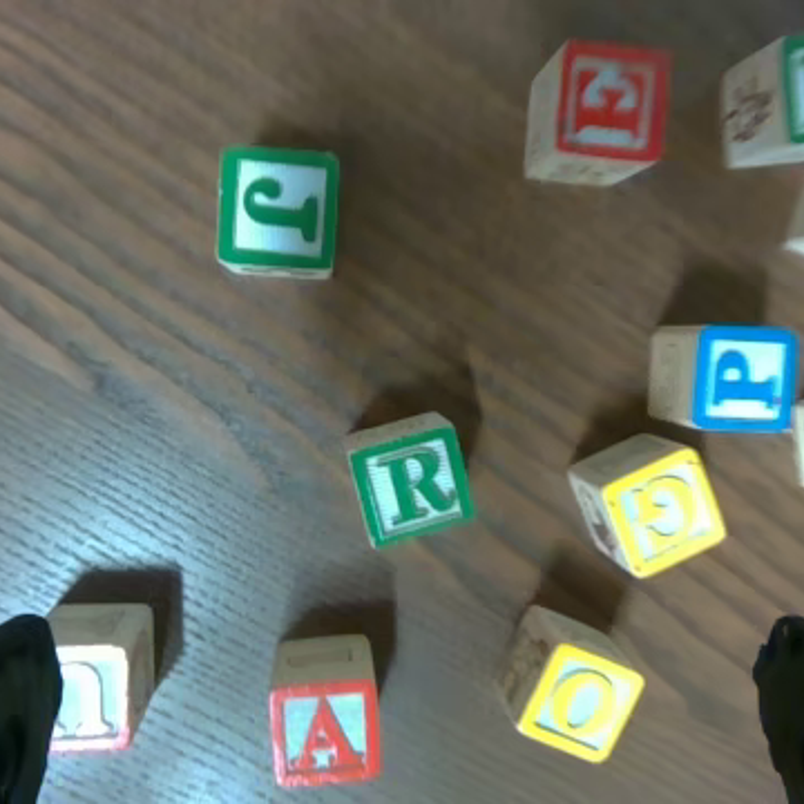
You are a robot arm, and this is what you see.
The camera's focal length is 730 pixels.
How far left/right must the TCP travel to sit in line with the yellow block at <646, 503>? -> right by 7.0 centimetres
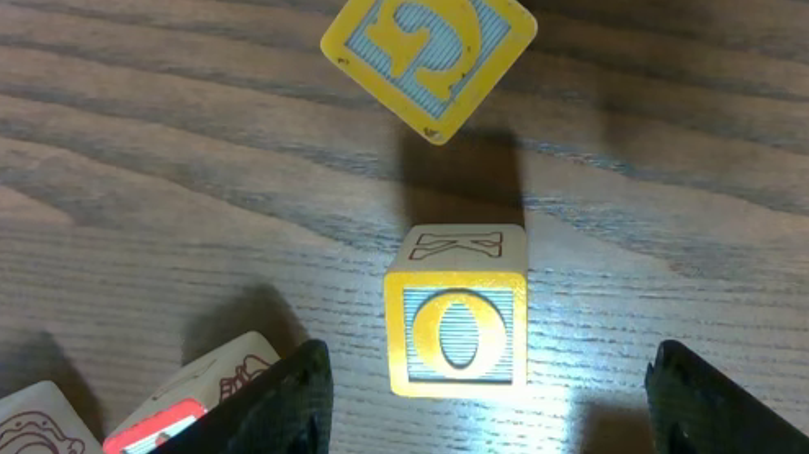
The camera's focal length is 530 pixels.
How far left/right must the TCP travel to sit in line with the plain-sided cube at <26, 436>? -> left by 12.4 centimetres
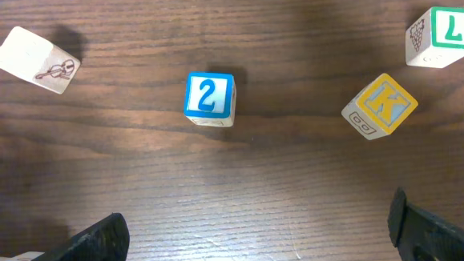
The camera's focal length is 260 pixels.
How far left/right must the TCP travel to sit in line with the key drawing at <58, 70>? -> left by 14.0 centimetres
